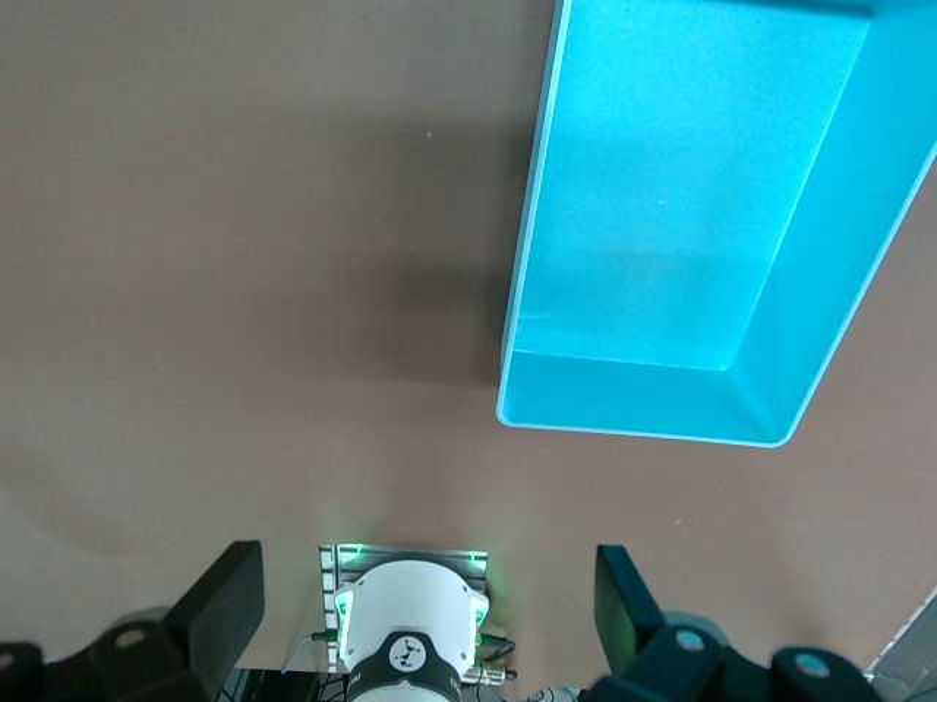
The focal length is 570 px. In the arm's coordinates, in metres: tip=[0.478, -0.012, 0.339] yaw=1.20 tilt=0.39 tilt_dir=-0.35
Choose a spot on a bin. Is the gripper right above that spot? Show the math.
Bin: at (644, 402)
Going straight down, the gripper lands at: (450, 225)
Offset right in the picture ≈ 0.163 m
Offset up in the picture ≈ -0.140 m
Picture right, in the arm's axes = (cos(yaw), sin(yaw)) = (cos(1.20), sin(1.20)) = (0.362, 0.932)
Picture up, in the arm's axes = (-sin(yaw), cos(yaw)) = (-0.932, 0.362)
Move = offset right · picture right + offset up · picture up = 0.163 · (0.362, 0.932) + (-0.140) · (-0.932, 0.362) = (0.189, 0.101) m
Goal = tip + move = (0.478, -0.012) + (0.189, 0.101) = (0.667, 0.089) m
Length of the move = √(0.189² + 0.101²) = 0.214 m
Lined up (within 0.02 m)? 0.214 ≥ 0.02, so no
